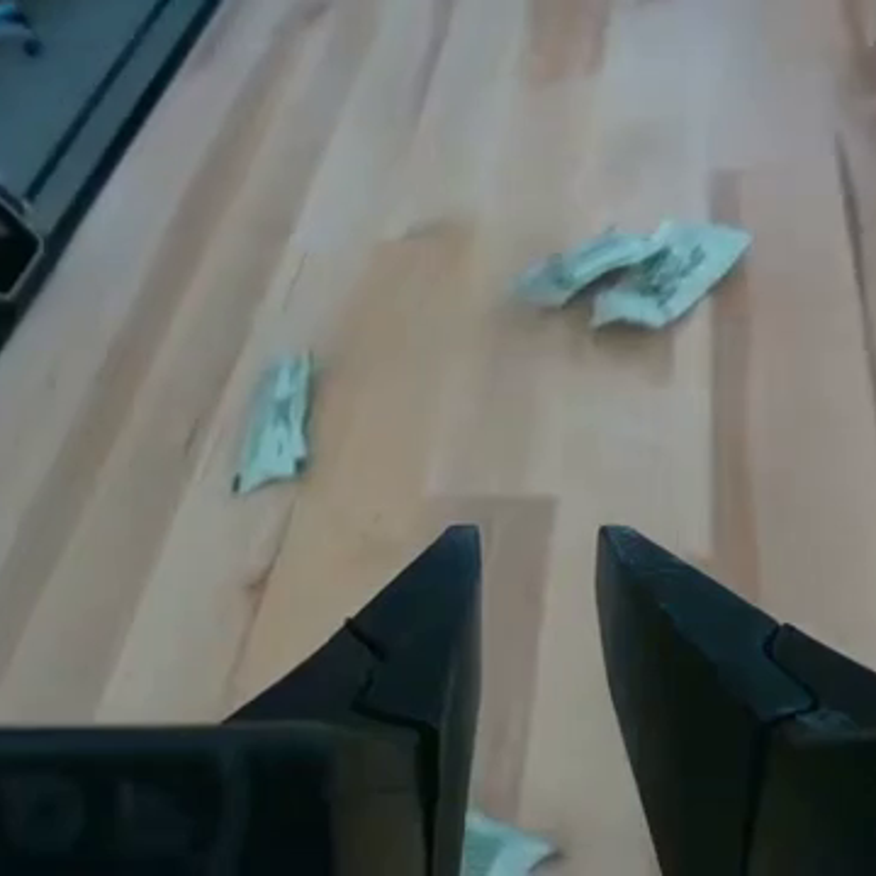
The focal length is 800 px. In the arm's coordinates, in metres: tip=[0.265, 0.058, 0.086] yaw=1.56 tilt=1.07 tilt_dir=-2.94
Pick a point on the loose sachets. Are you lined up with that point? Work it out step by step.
Loose sachets: at (633, 268)
Going straight down, the gripper lands at: (671, 760)
Error right in the picture ≈ 0.011 m (as if seen from straight overhead; perspective puts the point's pixel left of the landing spot)
Error up in the picture ≈ 0.155 m
Picture right, in the arm's axes = (cos(yaw), sin(yaw)) = (cos(1.56), sin(1.56)) = (0.011, 1.000)
Picture up, in the arm's axes = (-sin(yaw), cos(yaw)) = (-1.000, 0.011)
Move = error right * picture right + error up * picture up = 0.011 * (0.011, 1.000) + 0.155 * (-1.000, 0.011) = (-0.155, 0.013) m
Goal = tip + move = (0.265, 0.058) + (-0.155, 0.013) = (0.110, 0.071) m
Distance to move = sqrt((-0.155)^2 + 0.013^2) = 0.156 m
Lined up (within 0.02 m)? 0.156 >= 0.02, so no
